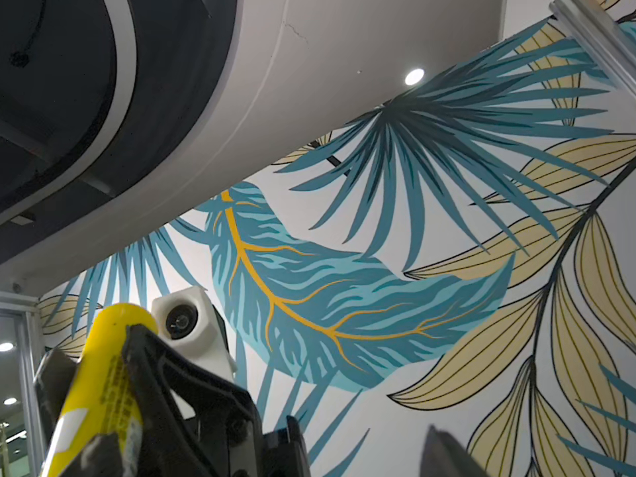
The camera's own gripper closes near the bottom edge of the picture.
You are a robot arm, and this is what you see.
- For this frame, decide whether the end effector is aligned with the yellow glue stick to within 0.02 m. (Y/N)
= N.
- Tell me how much farther the gripper must advance to line up with the yellow glue stick. Give it in m.
= 0.025
